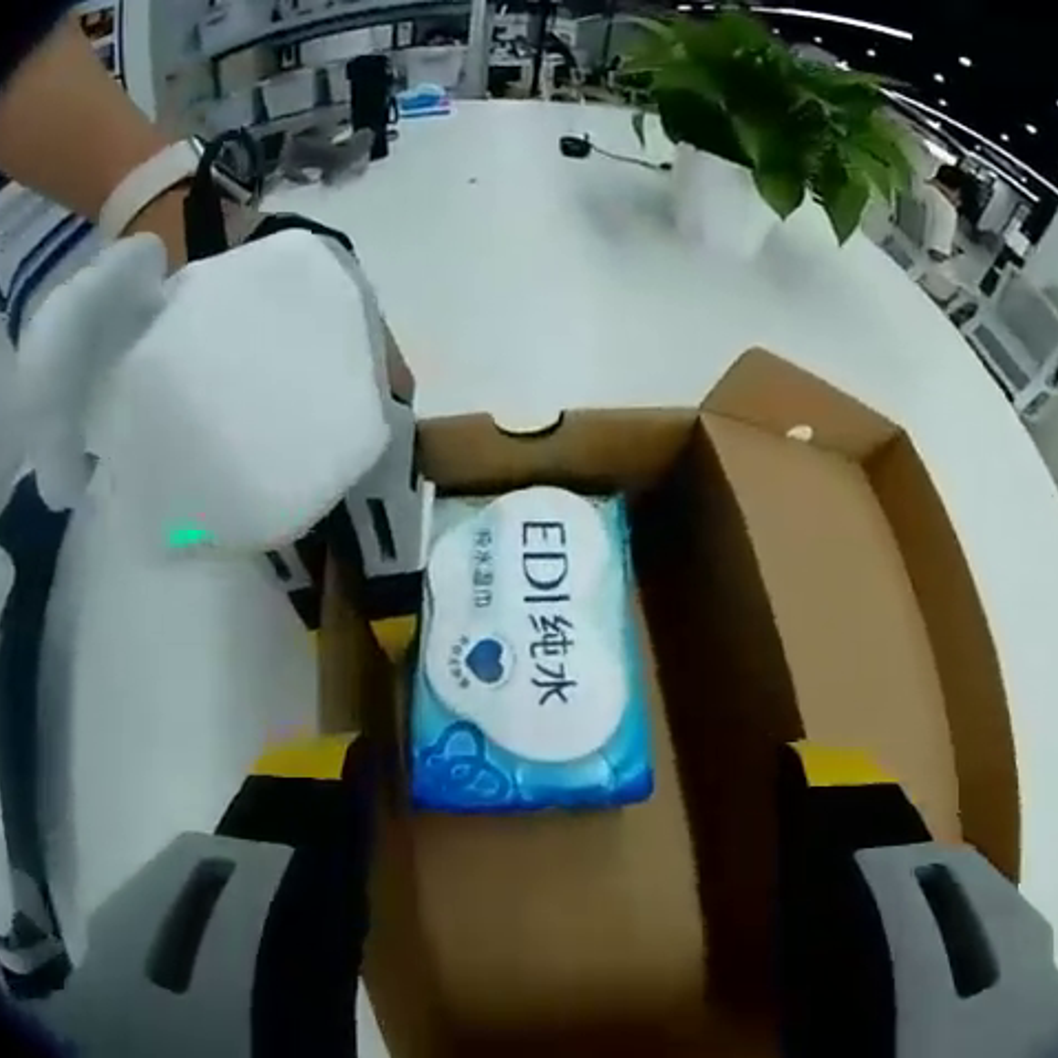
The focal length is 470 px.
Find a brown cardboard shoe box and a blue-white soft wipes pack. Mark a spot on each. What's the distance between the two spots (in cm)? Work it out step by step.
Brown cardboard shoe box: at (811, 606), depth ≈ 16.0 cm
Blue-white soft wipes pack: at (531, 690), depth ≈ 15.7 cm
Offset in the image plane ≈ 11.1 cm
Depth offset = 16.0 - 15.7 = 0.3 cm
Total distance = √(offset in the image plane² + depth offset²) = √(11.1² + 0.3²) = 11.1 cm
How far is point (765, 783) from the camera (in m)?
0.146
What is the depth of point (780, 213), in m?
0.352
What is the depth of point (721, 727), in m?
0.179
